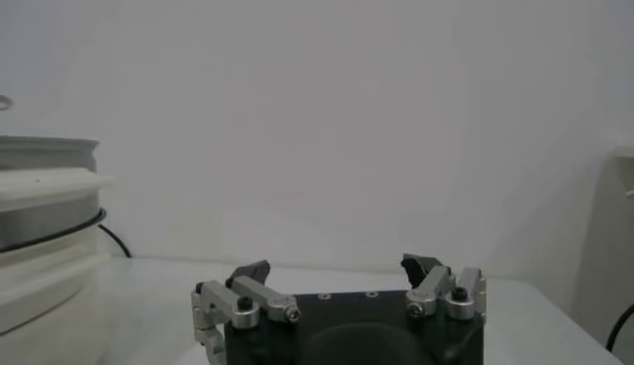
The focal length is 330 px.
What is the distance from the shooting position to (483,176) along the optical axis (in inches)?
20.41

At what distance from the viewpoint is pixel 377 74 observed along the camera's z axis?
514 millimetres

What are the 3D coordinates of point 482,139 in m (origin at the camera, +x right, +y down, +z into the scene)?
(0.255, -0.077, 0.508)

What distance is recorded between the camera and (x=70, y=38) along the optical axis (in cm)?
58.1

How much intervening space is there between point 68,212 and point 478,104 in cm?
52.8

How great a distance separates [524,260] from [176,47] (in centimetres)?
68.7

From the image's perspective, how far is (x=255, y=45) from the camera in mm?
535

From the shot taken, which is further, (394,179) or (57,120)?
(57,120)

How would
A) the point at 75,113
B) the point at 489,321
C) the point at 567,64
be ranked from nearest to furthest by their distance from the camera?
the point at 489,321 < the point at 567,64 < the point at 75,113

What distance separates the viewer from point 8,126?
2.063ft

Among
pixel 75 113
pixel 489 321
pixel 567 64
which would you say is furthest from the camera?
pixel 75 113

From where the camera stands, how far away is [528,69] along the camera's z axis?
48.0 cm

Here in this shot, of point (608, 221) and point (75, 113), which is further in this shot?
point (75, 113)

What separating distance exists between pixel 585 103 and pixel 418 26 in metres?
0.27

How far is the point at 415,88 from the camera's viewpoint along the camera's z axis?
50.9 centimetres

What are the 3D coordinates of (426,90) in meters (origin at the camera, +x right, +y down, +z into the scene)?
(0.166, -0.152, 0.507)

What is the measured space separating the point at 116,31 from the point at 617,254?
910mm

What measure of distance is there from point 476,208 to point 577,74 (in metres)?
0.24

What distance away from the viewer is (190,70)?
1.835 feet

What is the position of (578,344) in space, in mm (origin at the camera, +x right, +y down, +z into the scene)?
(293, 177, 367)

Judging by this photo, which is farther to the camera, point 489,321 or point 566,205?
point 566,205

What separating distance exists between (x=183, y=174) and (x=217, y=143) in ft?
0.29

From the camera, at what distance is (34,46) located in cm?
59.4
